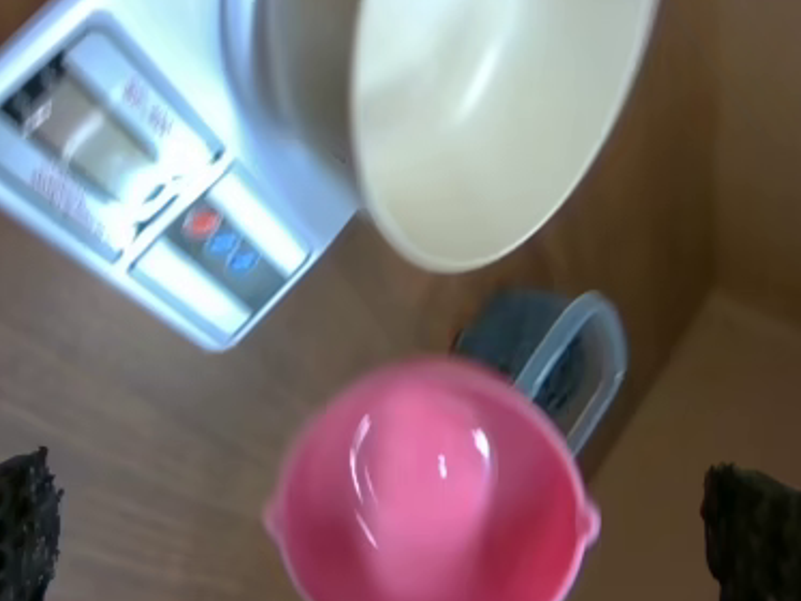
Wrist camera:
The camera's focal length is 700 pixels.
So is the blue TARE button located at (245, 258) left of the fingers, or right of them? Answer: left
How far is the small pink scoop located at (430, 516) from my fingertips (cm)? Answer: about 9.0 centimetres
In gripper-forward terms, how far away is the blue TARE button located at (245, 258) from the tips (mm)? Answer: about 187 millimetres
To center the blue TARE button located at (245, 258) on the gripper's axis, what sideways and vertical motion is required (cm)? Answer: left: 6.2 centimetres, down: 5.7 centimetres
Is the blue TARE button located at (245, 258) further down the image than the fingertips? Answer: no
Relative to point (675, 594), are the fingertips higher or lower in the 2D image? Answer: higher
